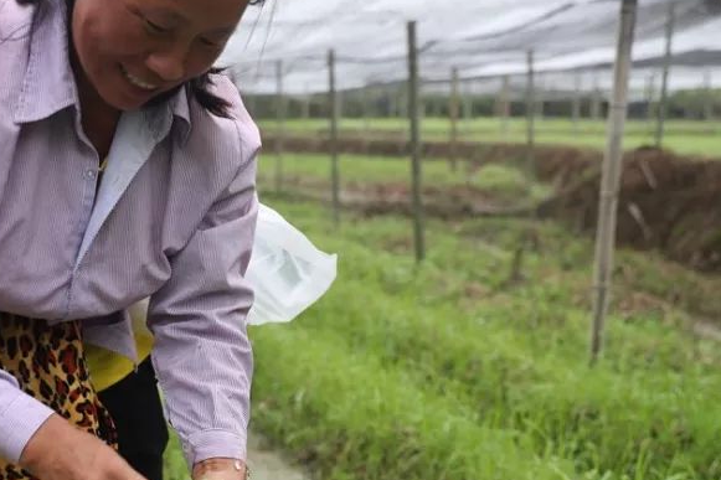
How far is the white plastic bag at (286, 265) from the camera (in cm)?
226.2
